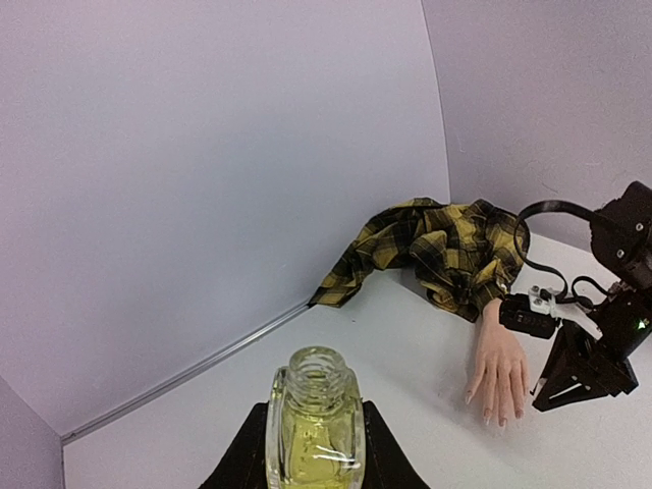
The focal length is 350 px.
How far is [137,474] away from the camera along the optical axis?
1.370ft

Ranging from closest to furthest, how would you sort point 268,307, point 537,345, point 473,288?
point 537,345 → point 473,288 → point 268,307

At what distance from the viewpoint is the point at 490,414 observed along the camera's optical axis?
36.8cm

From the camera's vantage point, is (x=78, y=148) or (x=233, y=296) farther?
(x=233, y=296)

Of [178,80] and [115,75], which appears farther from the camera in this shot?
[178,80]

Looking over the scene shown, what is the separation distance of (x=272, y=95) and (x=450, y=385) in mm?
566

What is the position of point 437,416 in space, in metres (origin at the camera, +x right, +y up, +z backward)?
(0.169, -0.248, -0.422)

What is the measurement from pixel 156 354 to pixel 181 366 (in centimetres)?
6.3

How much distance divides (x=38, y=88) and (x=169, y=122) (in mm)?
227

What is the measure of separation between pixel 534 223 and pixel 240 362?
73.0 cm

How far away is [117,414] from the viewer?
54.9cm

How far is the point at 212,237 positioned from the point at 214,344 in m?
0.228

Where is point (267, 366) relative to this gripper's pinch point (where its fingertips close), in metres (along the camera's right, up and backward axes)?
(-0.089, -0.177, -0.498)

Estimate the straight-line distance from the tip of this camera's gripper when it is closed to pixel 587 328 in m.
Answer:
0.271

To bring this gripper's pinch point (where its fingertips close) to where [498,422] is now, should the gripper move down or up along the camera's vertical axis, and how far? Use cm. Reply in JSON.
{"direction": "down", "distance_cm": 19.6}

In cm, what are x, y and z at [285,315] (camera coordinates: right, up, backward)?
(-6.6, -16.3, -72.4)

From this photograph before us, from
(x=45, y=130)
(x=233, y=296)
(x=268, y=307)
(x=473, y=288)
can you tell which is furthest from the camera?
(x=268, y=307)

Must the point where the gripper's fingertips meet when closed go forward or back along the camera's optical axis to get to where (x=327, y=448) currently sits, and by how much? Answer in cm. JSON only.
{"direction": "back", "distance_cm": 2.5}

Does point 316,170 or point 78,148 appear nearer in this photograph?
point 78,148

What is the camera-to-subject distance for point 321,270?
0.765 m

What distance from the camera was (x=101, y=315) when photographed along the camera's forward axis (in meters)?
0.519

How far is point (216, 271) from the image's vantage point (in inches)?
24.64

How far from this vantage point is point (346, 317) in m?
0.655

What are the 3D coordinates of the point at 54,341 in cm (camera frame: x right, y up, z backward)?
(-46.7, -18.4, -47.8)

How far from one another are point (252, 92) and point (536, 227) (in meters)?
0.703

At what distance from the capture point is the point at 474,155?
2.684ft

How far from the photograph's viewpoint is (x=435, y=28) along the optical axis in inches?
28.18
